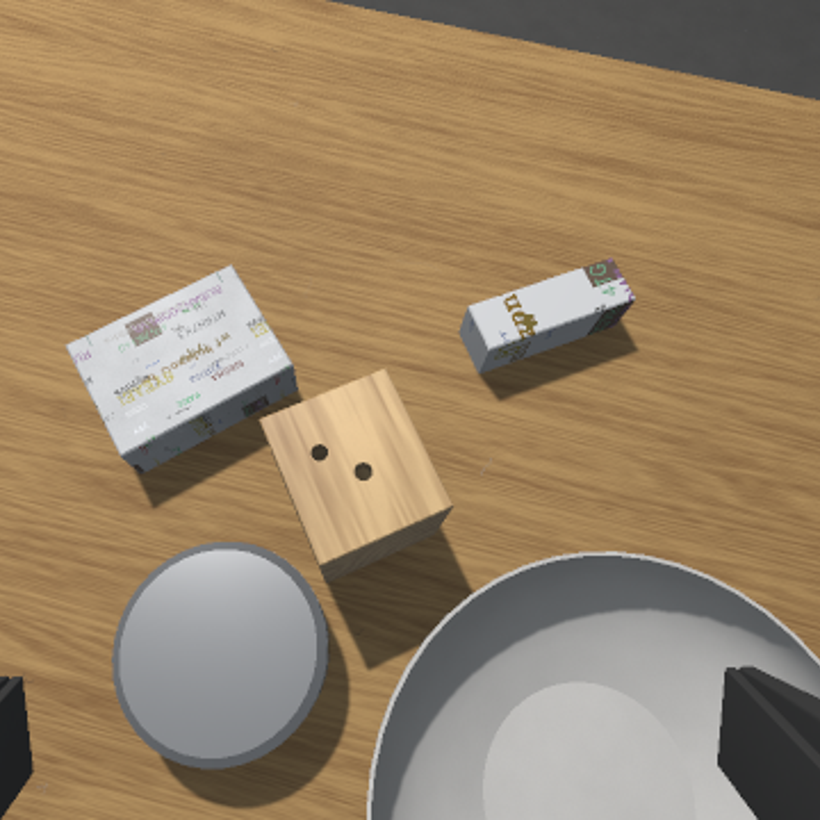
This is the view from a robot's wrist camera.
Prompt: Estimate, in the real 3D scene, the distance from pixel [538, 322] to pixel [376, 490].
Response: ~13cm

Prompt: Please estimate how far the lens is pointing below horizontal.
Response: ~69 degrees

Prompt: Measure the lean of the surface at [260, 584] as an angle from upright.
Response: ~90 degrees

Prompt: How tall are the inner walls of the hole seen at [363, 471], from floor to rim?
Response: ~1cm

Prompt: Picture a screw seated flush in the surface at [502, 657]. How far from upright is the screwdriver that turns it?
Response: ~29 degrees

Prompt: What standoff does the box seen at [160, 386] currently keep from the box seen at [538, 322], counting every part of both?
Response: ~9cm

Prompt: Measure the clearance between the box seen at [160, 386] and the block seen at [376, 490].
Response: ~3cm

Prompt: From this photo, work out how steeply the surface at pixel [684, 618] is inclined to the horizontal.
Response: ~45 degrees

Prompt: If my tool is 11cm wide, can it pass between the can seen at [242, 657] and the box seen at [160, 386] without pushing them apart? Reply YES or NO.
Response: NO

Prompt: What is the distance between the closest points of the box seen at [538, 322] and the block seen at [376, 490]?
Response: ~6cm

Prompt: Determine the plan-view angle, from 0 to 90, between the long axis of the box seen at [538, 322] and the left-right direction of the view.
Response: ~22 degrees

